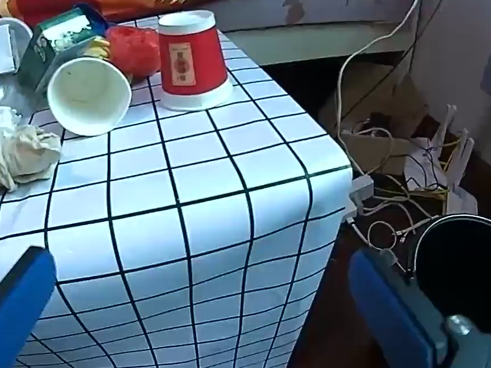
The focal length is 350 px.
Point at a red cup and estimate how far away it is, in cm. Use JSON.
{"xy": [194, 74], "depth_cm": 30.9}
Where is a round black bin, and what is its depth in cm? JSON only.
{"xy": [475, 272], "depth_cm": 43.0}
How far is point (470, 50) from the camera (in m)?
0.73
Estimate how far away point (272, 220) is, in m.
0.24
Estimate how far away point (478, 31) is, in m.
0.69
